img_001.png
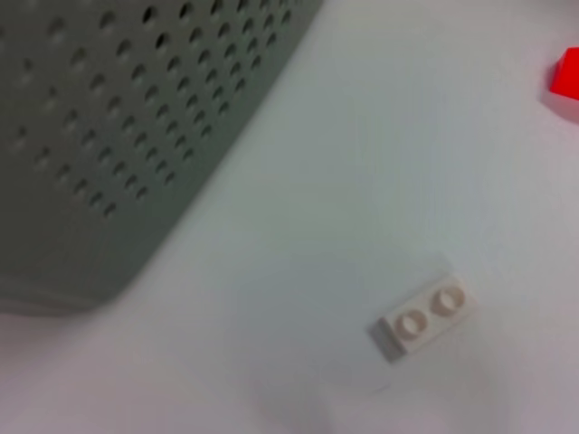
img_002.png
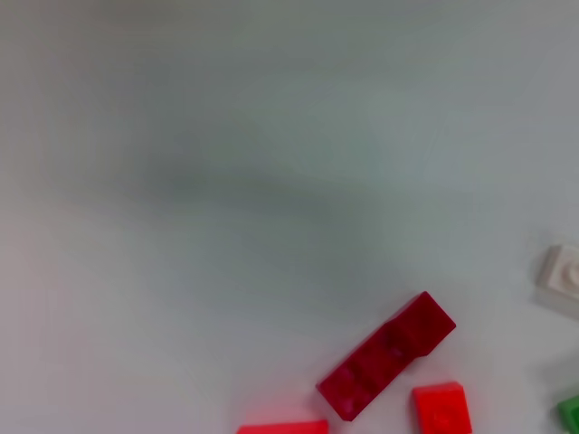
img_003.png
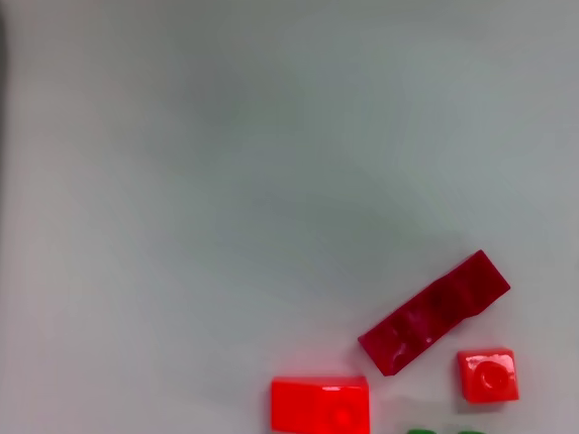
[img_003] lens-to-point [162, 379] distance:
8.3 inches
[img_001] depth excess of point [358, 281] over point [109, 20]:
3.5 inches
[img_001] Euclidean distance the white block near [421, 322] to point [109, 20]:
5.5 inches
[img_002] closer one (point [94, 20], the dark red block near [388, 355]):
the dark red block near [388, 355]
